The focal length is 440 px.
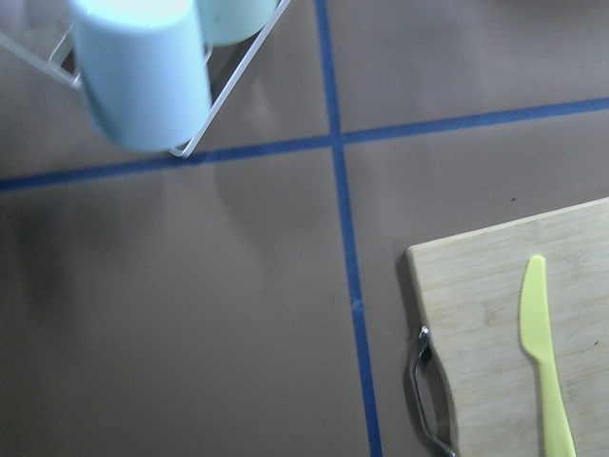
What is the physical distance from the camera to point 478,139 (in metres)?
0.36

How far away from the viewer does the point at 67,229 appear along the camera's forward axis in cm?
36.2

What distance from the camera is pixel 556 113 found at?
0.36 metres

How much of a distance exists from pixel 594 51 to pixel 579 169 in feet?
0.32

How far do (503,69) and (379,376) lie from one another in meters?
0.27

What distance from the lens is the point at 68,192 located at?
362mm

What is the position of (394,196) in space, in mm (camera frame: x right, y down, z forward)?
(73, -28, 360)

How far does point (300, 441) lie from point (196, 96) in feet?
0.91

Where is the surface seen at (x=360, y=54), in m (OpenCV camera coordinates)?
(0.045, -0.144, 0.361)

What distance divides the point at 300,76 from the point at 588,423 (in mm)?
359

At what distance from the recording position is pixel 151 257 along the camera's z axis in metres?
0.36

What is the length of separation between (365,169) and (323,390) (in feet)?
0.60

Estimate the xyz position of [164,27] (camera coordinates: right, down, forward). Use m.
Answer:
(-0.066, -0.095, 0.207)

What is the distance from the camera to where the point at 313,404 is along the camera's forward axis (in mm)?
360

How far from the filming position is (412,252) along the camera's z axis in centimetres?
34.9

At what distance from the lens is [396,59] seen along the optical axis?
0.36m

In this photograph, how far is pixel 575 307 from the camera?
0.34 m

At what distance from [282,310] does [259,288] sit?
0.085ft
